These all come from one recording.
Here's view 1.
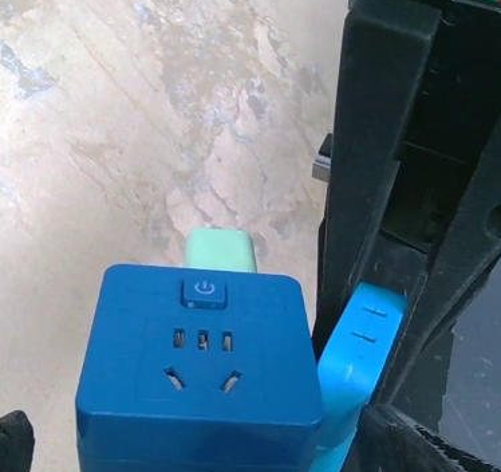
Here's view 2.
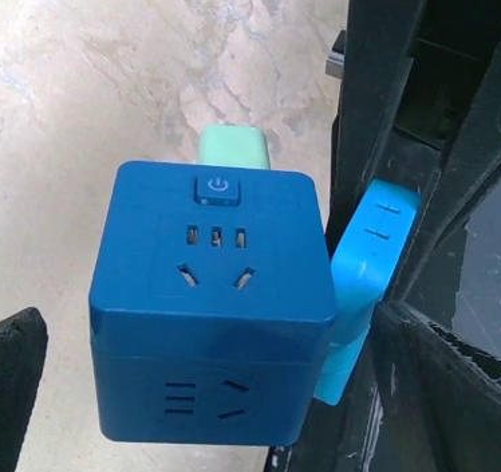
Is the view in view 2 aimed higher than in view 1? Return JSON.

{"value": "no"}

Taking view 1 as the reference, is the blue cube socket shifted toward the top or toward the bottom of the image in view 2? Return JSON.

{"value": "toward the top"}

